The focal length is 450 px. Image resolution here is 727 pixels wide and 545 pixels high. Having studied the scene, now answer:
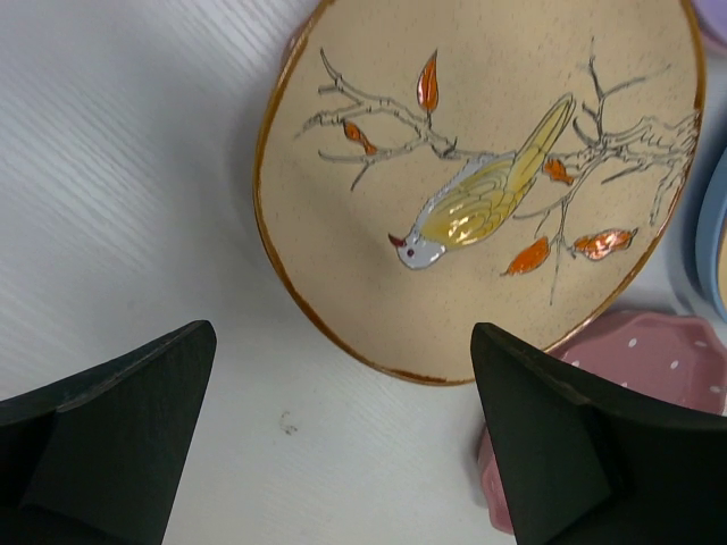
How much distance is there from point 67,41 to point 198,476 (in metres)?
0.21

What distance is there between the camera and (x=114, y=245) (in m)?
0.18

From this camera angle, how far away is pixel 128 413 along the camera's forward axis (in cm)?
9.5

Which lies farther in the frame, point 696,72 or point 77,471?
point 696,72

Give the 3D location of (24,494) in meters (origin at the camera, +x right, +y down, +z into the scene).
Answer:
(-0.050, 0.032, 0.065)

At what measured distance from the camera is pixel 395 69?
0.17 m

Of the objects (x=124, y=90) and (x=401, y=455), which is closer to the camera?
(x=124, y=90)

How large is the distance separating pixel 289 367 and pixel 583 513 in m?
0.17

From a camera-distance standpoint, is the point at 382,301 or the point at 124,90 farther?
the point at 382,301

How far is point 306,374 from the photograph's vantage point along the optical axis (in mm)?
234

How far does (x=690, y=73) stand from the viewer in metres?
0.19

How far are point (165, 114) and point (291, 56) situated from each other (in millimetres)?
60

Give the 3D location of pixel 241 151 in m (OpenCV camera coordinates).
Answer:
(-0.048, -0.052, 0.181)

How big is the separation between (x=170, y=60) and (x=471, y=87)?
0.381ft

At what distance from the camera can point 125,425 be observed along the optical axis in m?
0.09

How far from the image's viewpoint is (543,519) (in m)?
0.09

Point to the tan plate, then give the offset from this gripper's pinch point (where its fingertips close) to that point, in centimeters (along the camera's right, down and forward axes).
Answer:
(477, 170), offset (5.7, -6.4, 4.3)

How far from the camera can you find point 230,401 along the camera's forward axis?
0.23 meters
